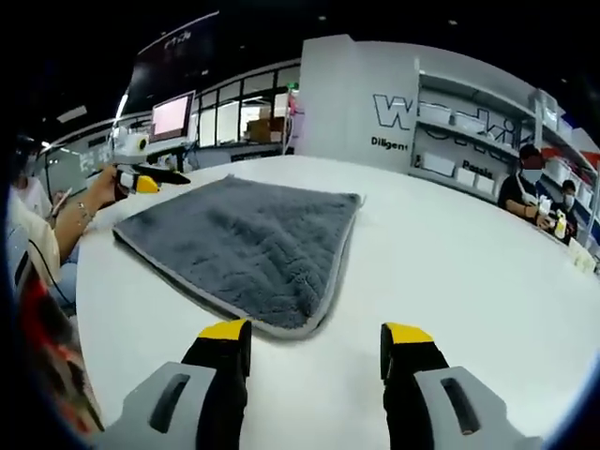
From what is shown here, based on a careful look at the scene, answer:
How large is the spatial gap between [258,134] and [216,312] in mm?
3503

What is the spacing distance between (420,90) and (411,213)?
253.6 centimetres

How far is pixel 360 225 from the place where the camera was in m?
0.321

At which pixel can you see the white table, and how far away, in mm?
(469,262), 235 mm

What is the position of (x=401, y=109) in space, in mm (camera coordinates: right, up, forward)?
(1166, 1624, 2004)

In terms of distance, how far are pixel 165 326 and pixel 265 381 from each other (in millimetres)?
98

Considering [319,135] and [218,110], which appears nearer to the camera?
[319,135]

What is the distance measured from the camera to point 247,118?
363.5 centimetres

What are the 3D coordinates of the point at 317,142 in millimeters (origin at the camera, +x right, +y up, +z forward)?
(81, 1305, 2621)

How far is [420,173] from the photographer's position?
74.53 inches

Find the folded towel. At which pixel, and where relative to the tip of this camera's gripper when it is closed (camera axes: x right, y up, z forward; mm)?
[248, 246], offset (-82, 42, 88)

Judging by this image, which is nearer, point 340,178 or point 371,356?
point 371,356

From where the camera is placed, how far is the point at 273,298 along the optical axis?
157mm

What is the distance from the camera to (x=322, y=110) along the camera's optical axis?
2.392m

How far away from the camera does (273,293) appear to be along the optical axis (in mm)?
161

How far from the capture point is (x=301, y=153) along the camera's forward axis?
273.7 centimetres

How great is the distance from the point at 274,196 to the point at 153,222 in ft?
0.748

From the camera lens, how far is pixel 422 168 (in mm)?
1953

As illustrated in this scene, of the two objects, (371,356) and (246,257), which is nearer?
(371,356)
